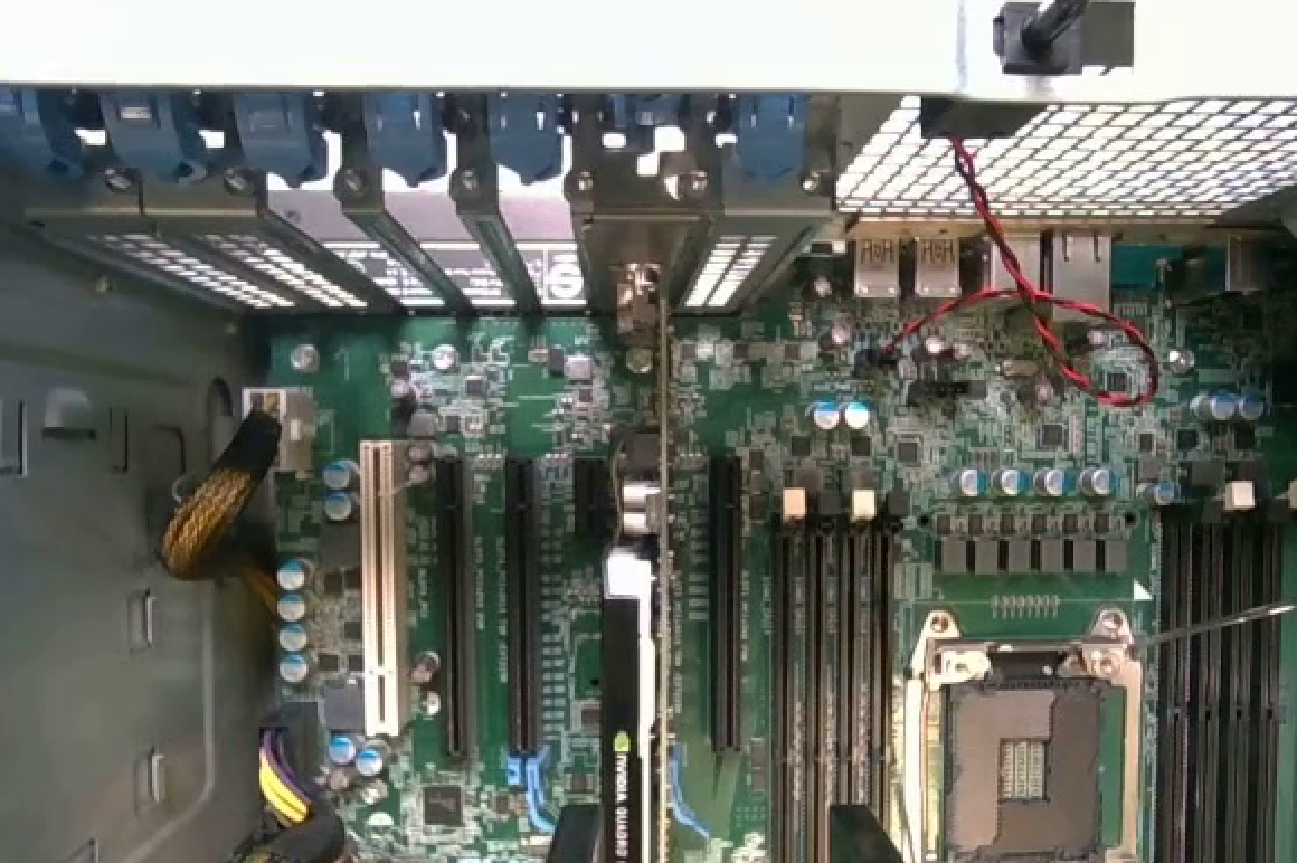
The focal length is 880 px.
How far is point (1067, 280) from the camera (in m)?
0.243
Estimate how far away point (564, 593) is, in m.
0.269
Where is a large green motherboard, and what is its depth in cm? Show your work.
Location: (944, 497)
Endpoints: (284, 694), (1229, 612)
Apparent span = sqrt((1229 - 284)^2 + (694 - 612)^2) = 949 px
Actual span: about 29.5 cm
Depth = focal length * actual span / apparent span = 880 * 29.5 / 949 = 27.4 cm
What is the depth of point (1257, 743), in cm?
27.9
